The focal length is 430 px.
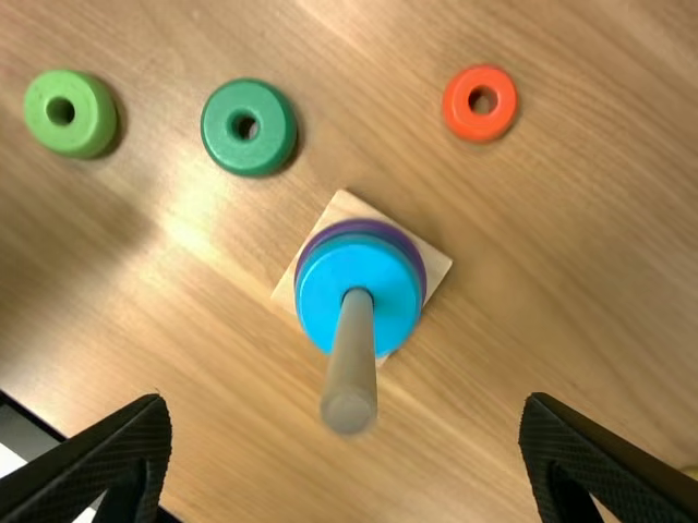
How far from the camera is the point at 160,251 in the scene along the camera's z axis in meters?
0.285

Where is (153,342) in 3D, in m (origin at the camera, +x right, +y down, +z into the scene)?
(-0.132, 0.056, 0.296)

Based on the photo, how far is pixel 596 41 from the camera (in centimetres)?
25.2

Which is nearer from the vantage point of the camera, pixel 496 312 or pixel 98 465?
pixel 98 465

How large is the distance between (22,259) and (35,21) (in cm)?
15.6

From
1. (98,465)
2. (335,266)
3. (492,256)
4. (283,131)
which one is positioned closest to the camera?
(98,465)

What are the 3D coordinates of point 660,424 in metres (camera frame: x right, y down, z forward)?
(0.221, 0.112, 0.290)

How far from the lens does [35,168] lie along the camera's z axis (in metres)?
0.280

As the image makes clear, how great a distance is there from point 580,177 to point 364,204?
0.139 m

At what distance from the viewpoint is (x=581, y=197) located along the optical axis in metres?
0.268

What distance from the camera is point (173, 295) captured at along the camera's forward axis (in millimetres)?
290

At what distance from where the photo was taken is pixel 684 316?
277 millimetres

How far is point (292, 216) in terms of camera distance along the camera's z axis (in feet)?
0.911

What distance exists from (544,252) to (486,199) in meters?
0.052

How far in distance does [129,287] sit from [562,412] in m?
0.282

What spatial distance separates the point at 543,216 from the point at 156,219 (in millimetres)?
254

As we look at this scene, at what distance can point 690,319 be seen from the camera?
277 millimetres

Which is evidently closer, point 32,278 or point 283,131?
point 283,131

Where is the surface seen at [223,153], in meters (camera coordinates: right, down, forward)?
(-0.071, -0.066, 0.254)

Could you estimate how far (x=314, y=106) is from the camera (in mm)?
266

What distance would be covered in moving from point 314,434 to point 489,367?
0.430 feet

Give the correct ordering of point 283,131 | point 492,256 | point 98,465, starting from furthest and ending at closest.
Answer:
point 492,256 > point 283,131 > point 98,465

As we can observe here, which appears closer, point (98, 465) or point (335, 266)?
point (98, 465)
